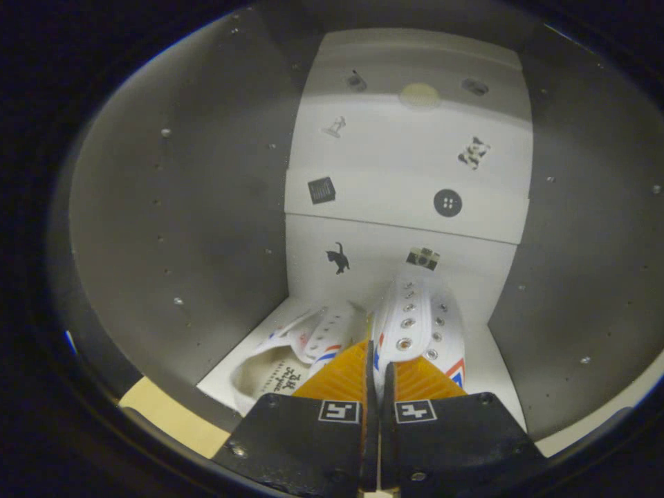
The image puts the point at (x=368, y=278) at a depth of thirty-two centimetres.
In camera coordinates, the open shoe cabinet at pixel (x=202, y=228) has a depth of nineteen centimetres.
Taking depth into account, the open shoe cabinet at pixel (x=202, y=228) and the point at (x=514, y=213) are thirty-six centimetres apart.
Comparing the point at (x=215, y=229) and the white back panel at pixel (x=402, y=187), the smaller distance from the camera belongs to the point at (x=215, y=229).
Depth-wise, of the cabinet floor at pixel (x=499, y=373) and the point at (x=514, y=213), the nearer is the cabinet floor at pixel (x=499, y=373).
The distance between the camera and the point at (x=311, y=190) comes out to thirty-one centimetres.
Between the point at (x=383, y=200) and the point at (x=225, y=400), the one closer to the camera is the point at (x=225, y=400).
